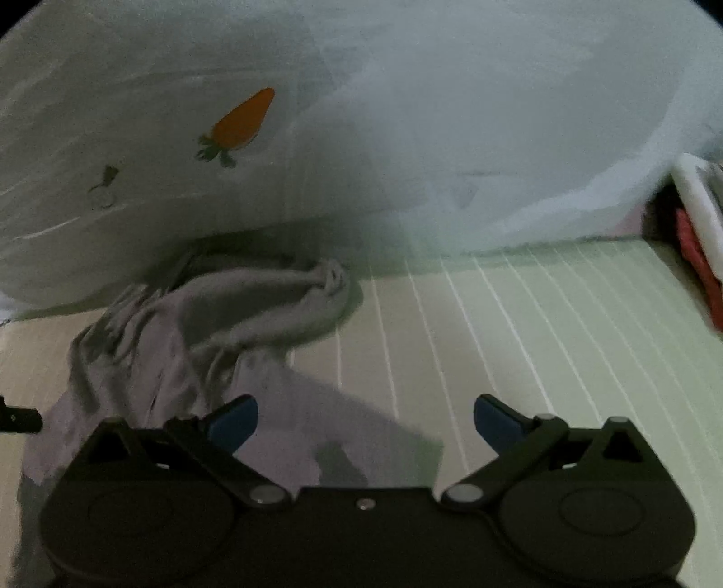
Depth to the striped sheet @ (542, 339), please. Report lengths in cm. Roughly 25.0 cm
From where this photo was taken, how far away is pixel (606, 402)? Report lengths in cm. Roughly 19.9 cm
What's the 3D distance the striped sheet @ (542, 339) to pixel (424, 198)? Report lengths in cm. Roughly 15.5 cm
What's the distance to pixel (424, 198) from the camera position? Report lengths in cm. Roughly 27.6 cm
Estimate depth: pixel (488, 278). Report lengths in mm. Roughly 309 mm
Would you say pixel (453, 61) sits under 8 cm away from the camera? No
